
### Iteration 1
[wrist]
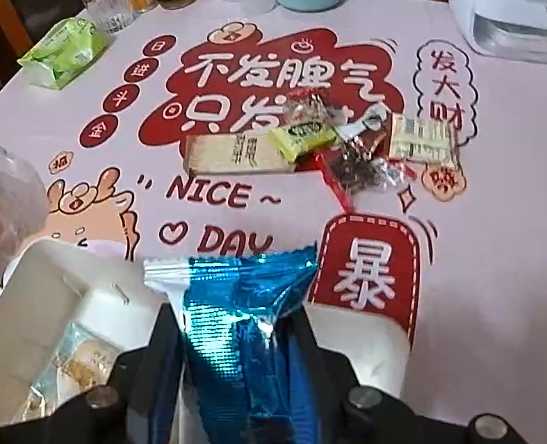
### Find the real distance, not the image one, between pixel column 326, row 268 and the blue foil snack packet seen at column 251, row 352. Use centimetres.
around 28.0 cm

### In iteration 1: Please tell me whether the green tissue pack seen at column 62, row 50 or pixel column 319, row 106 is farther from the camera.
the green tissue pack seen at column 62, row 50

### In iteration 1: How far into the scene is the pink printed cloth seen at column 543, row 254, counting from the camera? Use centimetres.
around 35.7 cm


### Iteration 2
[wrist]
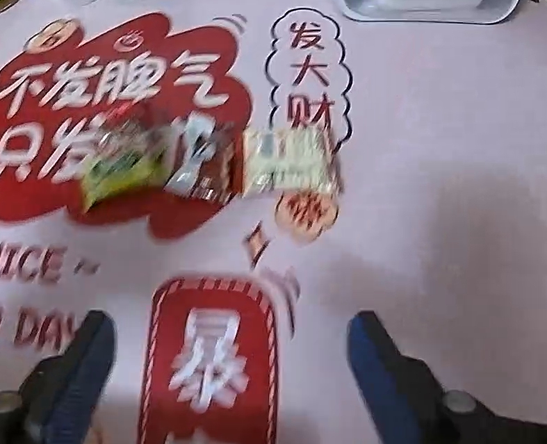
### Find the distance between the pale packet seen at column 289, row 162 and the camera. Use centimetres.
around 34.5 cm

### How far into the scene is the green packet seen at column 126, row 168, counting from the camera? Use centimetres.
around 33.9 cm


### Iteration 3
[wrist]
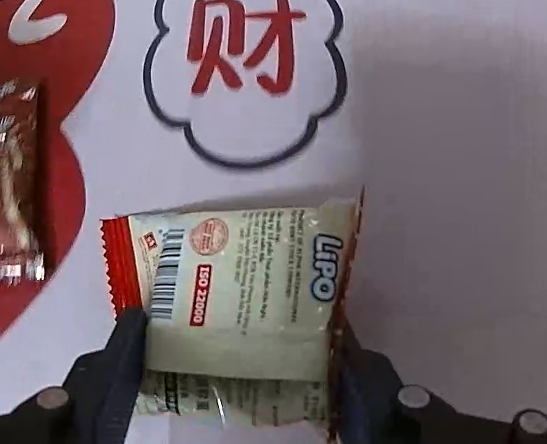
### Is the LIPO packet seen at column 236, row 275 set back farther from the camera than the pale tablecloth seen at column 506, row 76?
no

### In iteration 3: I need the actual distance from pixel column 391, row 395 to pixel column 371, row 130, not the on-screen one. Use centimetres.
around 9.3 cm

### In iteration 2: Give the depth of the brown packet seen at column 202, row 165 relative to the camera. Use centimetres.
around 34.5 cm

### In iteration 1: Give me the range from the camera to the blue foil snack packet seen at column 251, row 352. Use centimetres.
around 10.8 cm

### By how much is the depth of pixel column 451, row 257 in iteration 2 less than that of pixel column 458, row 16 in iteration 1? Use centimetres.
22.8 cm

